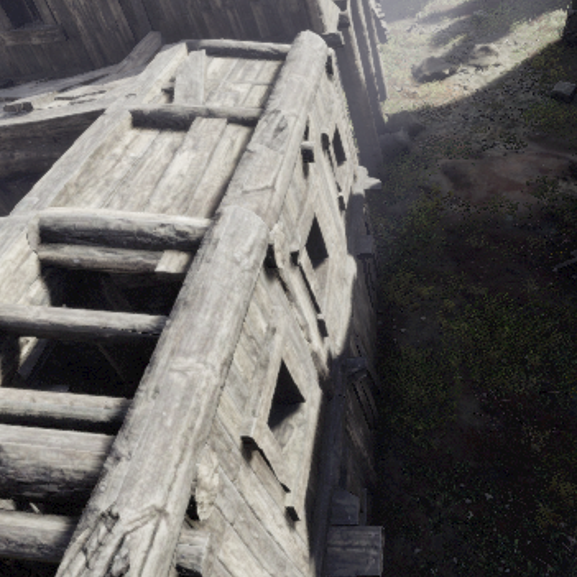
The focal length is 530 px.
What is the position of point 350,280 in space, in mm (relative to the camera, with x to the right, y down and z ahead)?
(976, -161, 7974)

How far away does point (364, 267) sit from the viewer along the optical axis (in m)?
9.30

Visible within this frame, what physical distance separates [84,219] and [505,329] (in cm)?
726

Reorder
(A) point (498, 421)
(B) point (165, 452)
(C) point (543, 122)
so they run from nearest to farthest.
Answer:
(B) point (165, 452), (A) point (498, 421), (C) point (543, 122)

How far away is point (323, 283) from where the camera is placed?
682 cm

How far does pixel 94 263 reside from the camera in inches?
208

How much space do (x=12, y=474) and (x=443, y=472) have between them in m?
6.55

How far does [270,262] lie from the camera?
505cm

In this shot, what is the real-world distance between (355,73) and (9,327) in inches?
388

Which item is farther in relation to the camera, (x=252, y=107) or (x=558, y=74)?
(x=558, y=74)

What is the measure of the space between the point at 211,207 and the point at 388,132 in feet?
38.5

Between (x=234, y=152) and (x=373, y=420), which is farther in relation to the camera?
(x=373, y=420)

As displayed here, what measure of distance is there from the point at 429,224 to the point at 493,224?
1.56m

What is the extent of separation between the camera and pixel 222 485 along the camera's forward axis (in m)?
3.99

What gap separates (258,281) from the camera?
194 inches

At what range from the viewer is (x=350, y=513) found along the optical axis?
19.2ft

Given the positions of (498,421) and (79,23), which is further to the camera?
(79,23)

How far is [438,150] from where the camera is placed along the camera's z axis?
14607mm

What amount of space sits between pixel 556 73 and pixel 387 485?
14.9 meters

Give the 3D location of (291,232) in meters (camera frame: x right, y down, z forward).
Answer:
(0.06, -0.64, 5.81)

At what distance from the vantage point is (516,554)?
24.4ft

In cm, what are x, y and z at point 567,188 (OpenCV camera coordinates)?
(707, -252, 1230)

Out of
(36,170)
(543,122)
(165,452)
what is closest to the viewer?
(165,452)
